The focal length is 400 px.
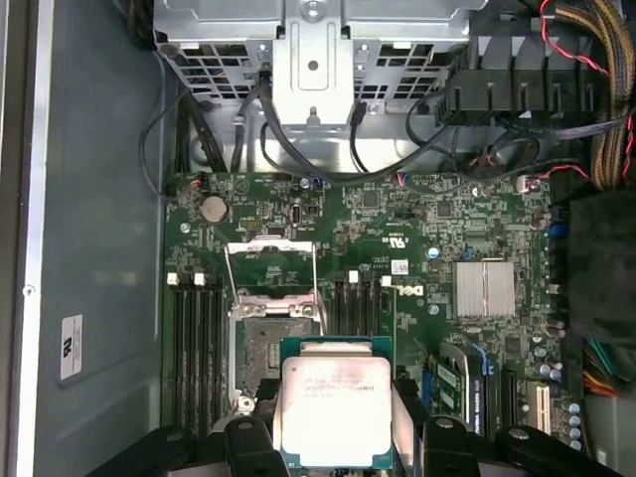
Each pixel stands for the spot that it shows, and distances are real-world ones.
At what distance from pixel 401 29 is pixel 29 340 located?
25.3cm

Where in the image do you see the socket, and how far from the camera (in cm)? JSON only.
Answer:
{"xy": [265, 351], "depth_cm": 30.2}

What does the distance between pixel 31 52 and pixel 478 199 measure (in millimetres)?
292

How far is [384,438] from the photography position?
0.496ft

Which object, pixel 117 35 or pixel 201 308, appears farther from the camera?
pixel 201 308

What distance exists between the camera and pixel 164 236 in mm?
311

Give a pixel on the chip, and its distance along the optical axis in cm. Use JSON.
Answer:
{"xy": [336, 407], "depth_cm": 15.0}

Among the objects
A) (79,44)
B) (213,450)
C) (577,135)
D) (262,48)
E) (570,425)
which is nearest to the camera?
(213,450)

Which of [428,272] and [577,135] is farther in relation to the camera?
[428,272]

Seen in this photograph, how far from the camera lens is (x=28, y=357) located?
159 millimetres

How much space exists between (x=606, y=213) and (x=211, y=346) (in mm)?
289

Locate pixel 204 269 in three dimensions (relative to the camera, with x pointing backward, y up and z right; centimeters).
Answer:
(-30.9, -2.1, -8.7)

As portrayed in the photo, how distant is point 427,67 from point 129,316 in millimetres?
262

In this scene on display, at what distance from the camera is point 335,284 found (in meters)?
0.301

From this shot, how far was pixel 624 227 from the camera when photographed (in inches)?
9.13

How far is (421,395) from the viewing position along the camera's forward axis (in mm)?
304

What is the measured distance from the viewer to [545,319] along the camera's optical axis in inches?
11.98

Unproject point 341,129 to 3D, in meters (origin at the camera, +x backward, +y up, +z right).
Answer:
(-0.243, 0.070, 0.016)

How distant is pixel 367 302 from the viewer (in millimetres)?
301
